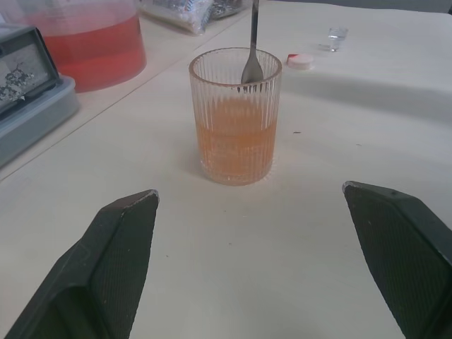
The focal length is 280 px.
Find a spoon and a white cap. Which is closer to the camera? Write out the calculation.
Spoon: pixel (251, 74), depth ≈ 23.0 cm
White cap: pixel (300, 61), depth ≈ 39.9 cm
Comparison: 23.0 < 39.9
Answer: spoon
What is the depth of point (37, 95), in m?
0.301
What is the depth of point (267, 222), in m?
0.207
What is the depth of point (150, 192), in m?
0.095
